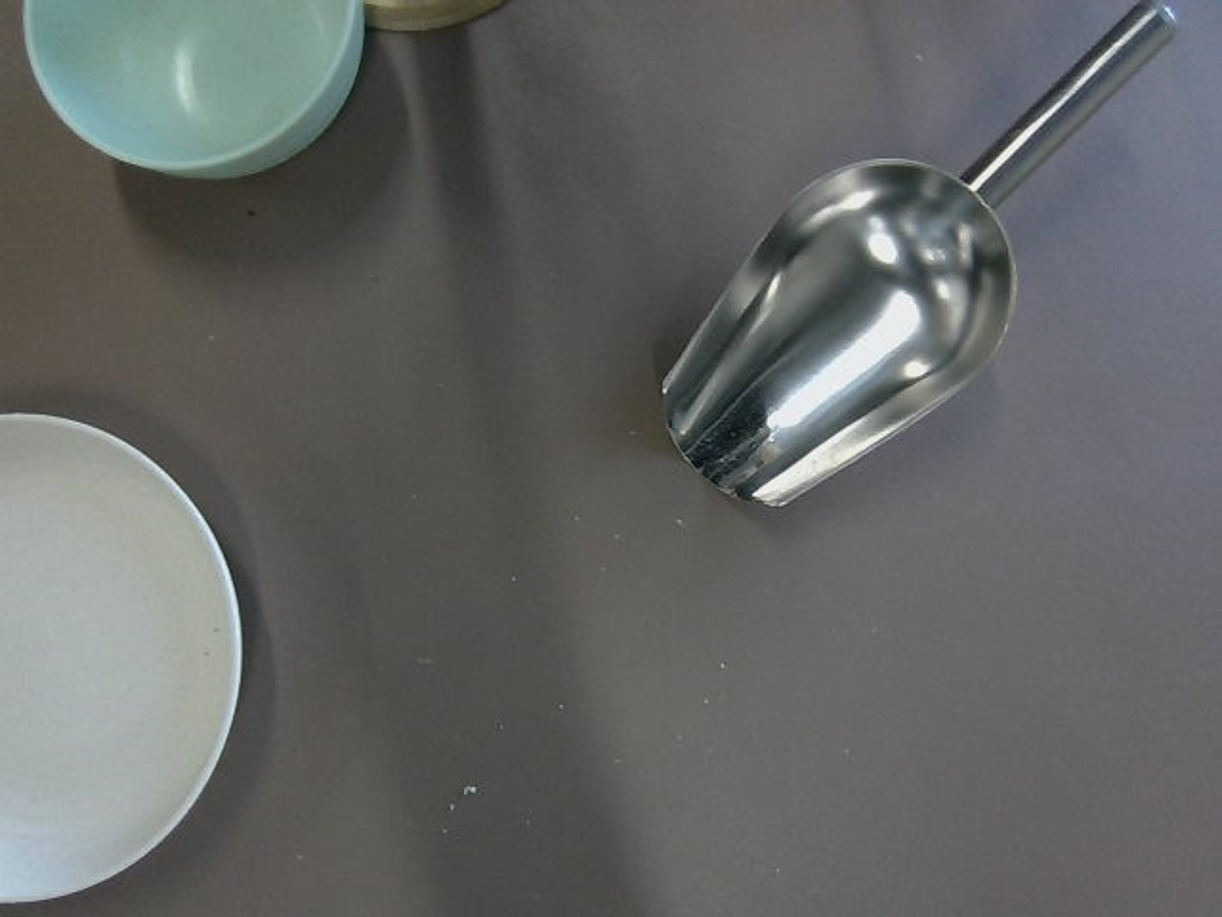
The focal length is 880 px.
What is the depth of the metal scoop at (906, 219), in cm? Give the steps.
Real span: about 8.3 cm
Endpoints: (841, 168), (1013, 304)
Span in pixels = sqrt((1013 - 841)^2 + (304 - 168)^2) = 219 px
Depth = focal length * real span / span in pixels = 880 * 8.3 / 219 = 33.4 cm
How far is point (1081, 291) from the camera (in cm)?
37.3
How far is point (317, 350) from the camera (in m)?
0.391
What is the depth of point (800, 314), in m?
0.350
